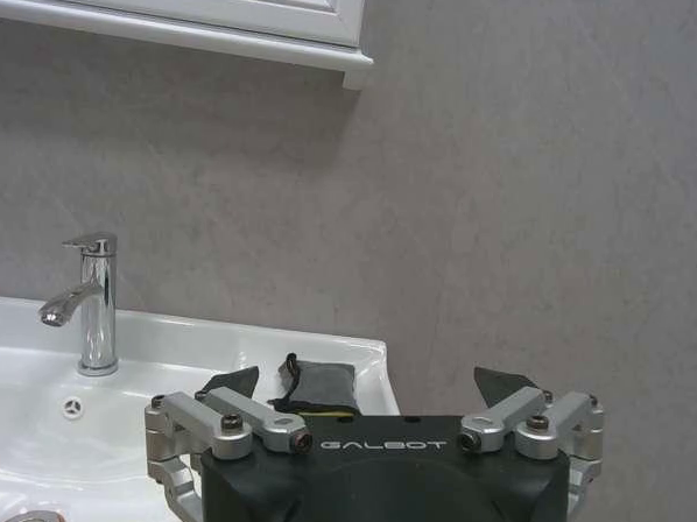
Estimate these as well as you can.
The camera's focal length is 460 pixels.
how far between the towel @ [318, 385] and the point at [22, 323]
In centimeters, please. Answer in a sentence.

The towel @ [318, 385] and the point at [22, 323] are 44.2 cm apart.

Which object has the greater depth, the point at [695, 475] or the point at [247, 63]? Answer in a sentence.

Of the point at [695, 475] and the point at [247, 63], the one sitting further away is the point at [695, 475].

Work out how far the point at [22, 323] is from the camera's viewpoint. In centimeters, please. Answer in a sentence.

Relative to the camera, the point at [22, 323] sits at a depth of 63.4 cm.

